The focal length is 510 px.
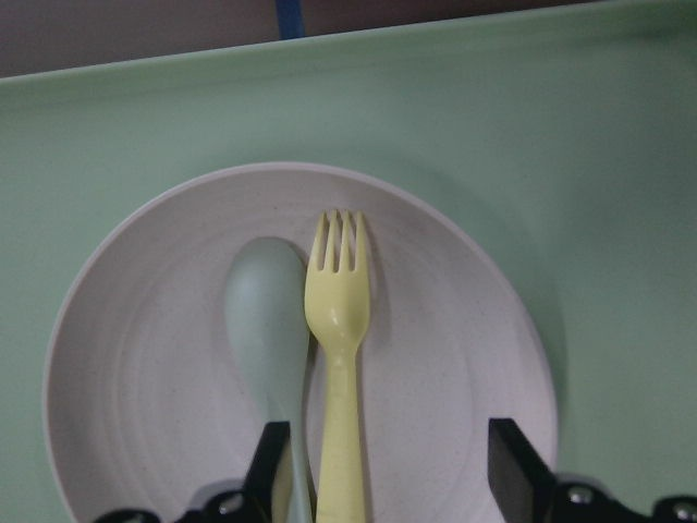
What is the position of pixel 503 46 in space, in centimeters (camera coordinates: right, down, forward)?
(6.1, -8.6, 20.1)

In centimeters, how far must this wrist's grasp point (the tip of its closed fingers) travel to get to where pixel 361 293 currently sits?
6.0

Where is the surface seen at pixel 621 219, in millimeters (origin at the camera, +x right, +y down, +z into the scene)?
(108, -17, 200)

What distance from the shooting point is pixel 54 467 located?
0.206m

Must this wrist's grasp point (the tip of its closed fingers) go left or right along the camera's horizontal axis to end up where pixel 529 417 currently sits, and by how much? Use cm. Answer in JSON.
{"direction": "right", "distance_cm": 5.6}

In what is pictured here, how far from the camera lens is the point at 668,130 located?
0.195 m

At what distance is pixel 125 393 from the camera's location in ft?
0.723

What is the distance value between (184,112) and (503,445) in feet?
0.588

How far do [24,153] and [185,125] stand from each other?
77 millimetres

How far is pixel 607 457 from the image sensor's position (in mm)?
206

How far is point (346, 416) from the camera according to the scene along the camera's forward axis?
207 millimetres

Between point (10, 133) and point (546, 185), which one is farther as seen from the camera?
point (10, 133)

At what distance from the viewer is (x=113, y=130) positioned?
0.221 metres

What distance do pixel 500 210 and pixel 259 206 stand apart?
0.098 meters

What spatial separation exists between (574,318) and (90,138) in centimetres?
22.0

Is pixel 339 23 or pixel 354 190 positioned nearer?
pixel 354 190

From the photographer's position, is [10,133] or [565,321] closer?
[565,321]

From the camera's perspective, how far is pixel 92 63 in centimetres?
22.2

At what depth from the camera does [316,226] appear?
0.683 ft

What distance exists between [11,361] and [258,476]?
176mm

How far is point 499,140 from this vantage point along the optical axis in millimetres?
203

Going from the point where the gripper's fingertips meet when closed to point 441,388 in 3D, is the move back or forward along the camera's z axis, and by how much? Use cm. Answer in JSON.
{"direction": "forward", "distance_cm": 4.9}

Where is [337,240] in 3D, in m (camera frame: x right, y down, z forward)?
(-0.005, -0.009, 0.203)

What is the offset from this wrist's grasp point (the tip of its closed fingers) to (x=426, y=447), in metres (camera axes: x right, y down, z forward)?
(0.020, 0.019, 0.051)
